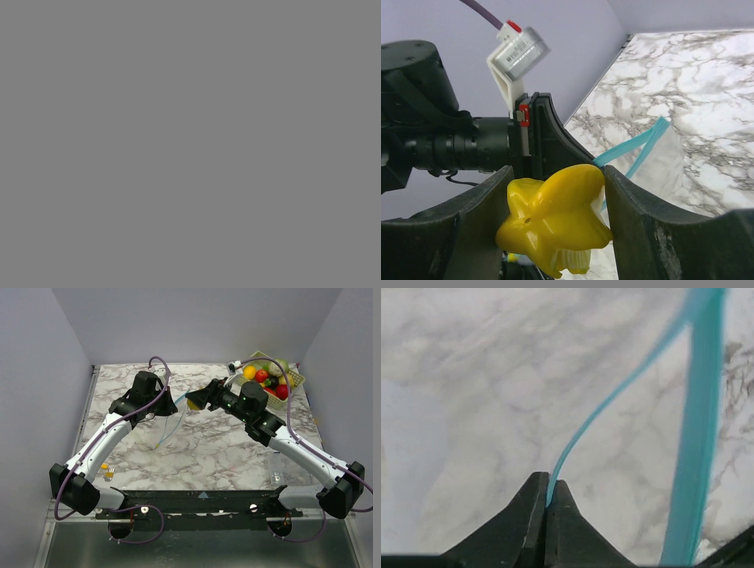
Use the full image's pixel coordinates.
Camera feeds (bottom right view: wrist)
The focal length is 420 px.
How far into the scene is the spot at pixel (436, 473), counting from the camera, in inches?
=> 13.6
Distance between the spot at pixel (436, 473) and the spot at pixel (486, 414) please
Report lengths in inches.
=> 2.5
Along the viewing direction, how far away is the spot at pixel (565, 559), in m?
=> 0.077
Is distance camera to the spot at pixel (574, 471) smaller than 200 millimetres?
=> no
